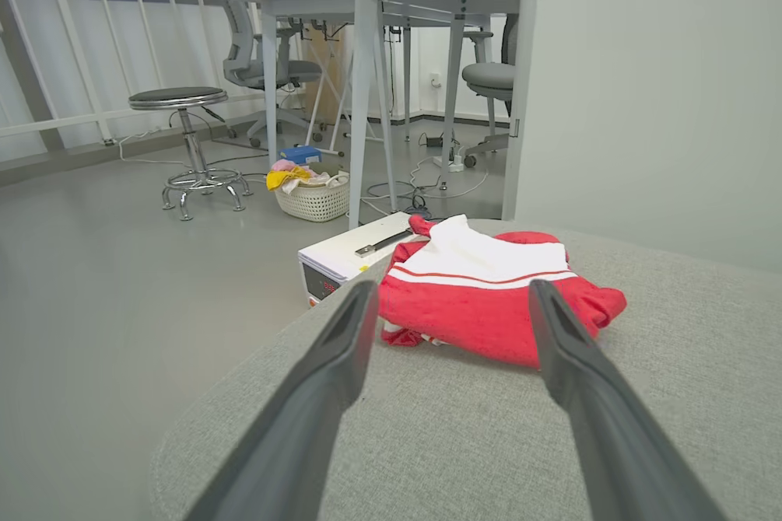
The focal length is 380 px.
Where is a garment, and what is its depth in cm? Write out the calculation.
Location: (453, 290)
Opposite edges: (386, 273), (621, 311)
Size in pixels = sqrt((621 - 386)^2 + (311 - 273)^2) = 238 px
True size ≈ 19.0 cm
Depth = focal length * true size / size in pixels = 380 * 19.0 / 238 = 30.3 cm
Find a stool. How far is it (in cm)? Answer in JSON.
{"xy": [207, 177], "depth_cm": 155.4}
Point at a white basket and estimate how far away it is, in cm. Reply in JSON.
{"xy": [314, 203], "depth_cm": 137.0}
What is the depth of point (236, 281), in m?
1.144
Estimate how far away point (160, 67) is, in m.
2.310
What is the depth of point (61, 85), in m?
1.933
